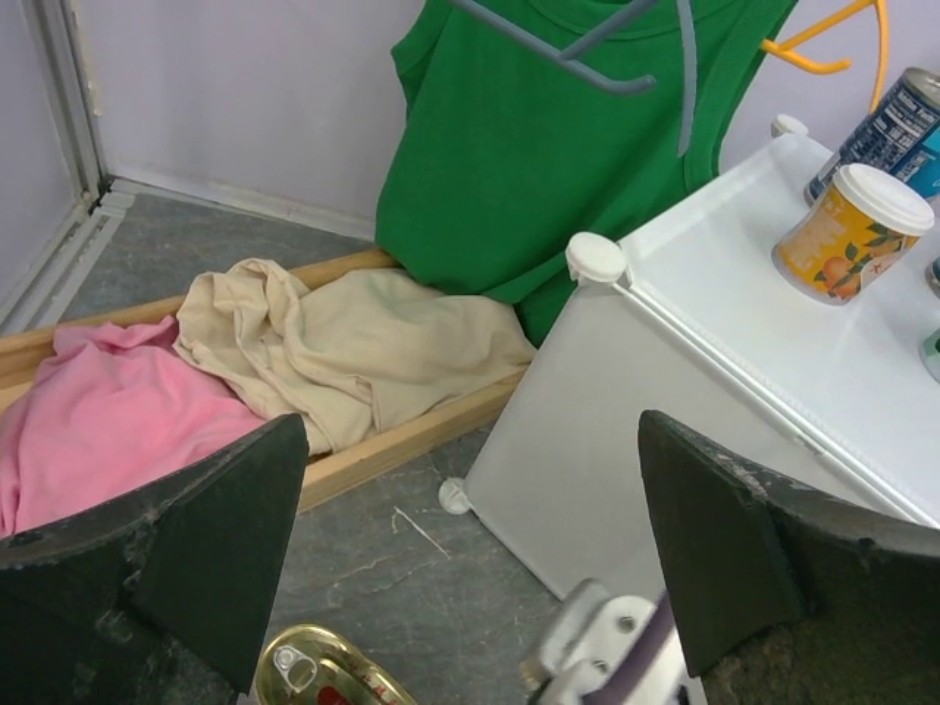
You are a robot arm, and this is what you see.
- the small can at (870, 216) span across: 0.06 m.
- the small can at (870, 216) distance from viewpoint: 0.35 m.
